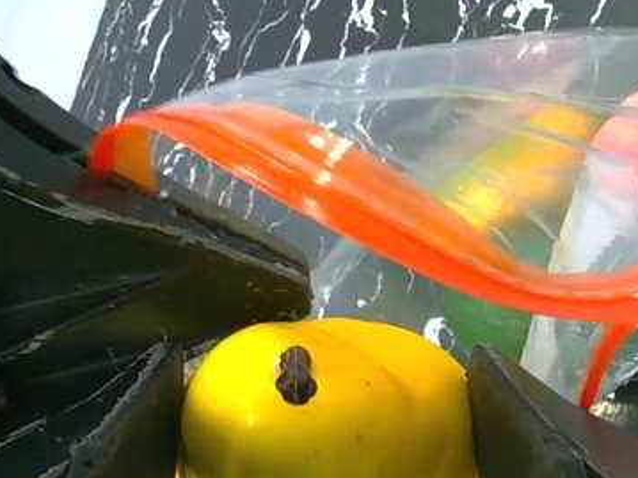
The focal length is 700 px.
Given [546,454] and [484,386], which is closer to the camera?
[546,454]

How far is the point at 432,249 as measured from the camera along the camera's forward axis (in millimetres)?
122

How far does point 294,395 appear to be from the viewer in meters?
0.12

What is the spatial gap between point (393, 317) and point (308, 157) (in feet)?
0.95

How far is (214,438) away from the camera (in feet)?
0.39

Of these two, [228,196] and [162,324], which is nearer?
[162,324]

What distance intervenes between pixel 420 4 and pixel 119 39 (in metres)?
0.39

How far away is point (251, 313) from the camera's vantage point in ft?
0.54

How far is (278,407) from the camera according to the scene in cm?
11.5

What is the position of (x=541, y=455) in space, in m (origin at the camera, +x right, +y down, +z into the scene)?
(0.031, 0.030, 0.093)

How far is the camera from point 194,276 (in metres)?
0.15

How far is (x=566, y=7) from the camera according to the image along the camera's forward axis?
0.38 meters

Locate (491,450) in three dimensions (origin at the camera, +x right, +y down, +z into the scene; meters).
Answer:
(0.031, 0.038, 0.122)

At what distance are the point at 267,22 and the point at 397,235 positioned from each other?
0.47 metres

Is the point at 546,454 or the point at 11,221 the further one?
the point at 11,221

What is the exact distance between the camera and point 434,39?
43.6cm

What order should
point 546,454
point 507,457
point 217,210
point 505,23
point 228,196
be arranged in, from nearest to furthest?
point 546,454 < point 507,457 < point 217,210 < point 505,23 < point 228,196

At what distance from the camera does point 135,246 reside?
140 millimetres

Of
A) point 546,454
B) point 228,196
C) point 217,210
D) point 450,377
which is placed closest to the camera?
point 546,454

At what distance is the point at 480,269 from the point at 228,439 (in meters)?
0.05

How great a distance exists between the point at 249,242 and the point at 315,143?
0.04 m

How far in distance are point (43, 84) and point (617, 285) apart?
29.82 inches

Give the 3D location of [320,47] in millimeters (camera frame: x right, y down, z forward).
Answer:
(2, -138, 508)
